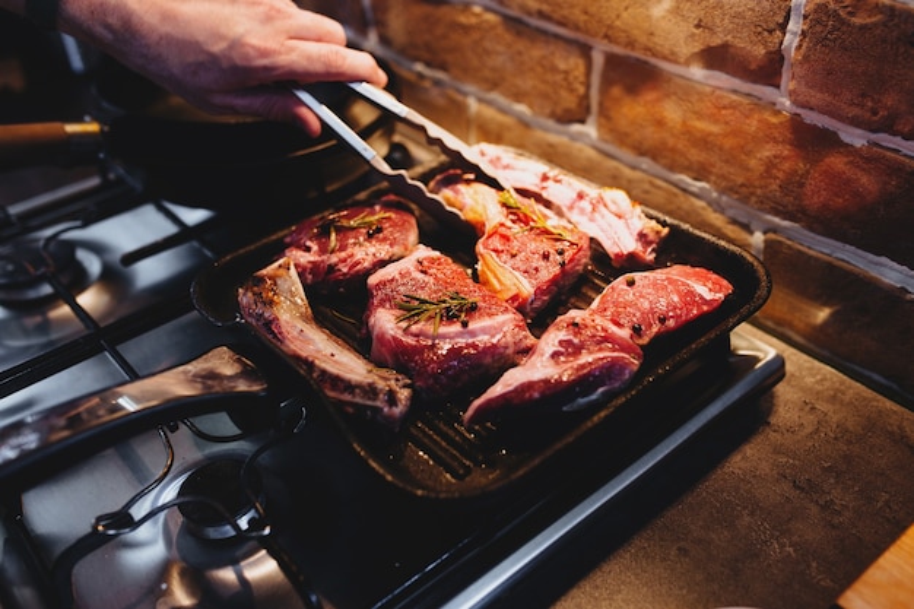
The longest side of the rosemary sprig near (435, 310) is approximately 5 cm.
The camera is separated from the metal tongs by 67 cm.
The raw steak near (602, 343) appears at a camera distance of 58 cm.
